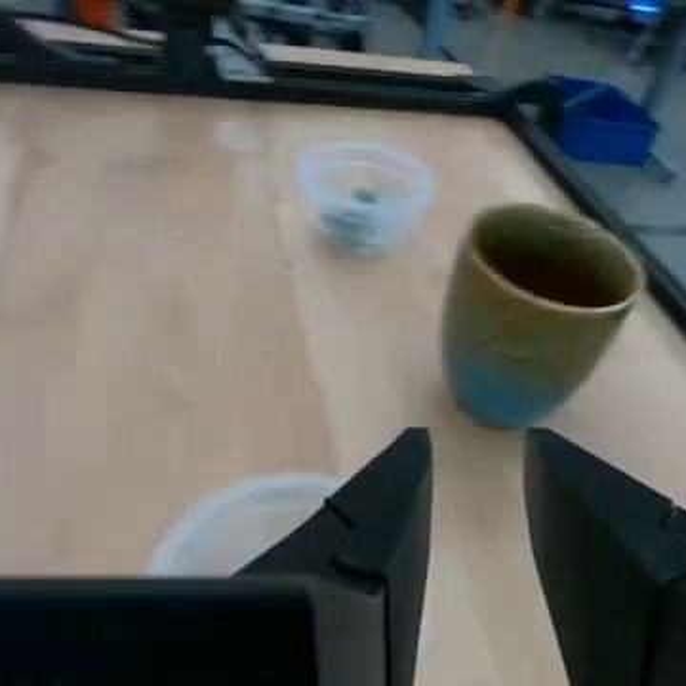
How much more forward travel do the fingers need to be level with the brown-green mug in millimetres? Roughly is fine. Tell me briefly.
Answer: 282mm.
How far left/right must the TCP travel to sit in line with the brown-green mug in millimetres? Roughly is fine. Tell me briefly.
Answer: That's 73mm right.
